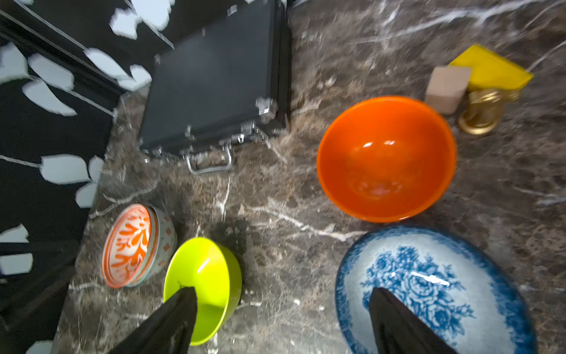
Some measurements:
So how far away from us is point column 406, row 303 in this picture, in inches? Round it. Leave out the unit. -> 7
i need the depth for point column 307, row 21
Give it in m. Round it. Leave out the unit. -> 0.34
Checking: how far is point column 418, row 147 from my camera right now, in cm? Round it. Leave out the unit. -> 19
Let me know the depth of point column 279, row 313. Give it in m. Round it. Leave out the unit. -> 0.24
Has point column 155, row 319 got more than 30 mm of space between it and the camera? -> Yes.
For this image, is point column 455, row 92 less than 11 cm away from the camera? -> No.
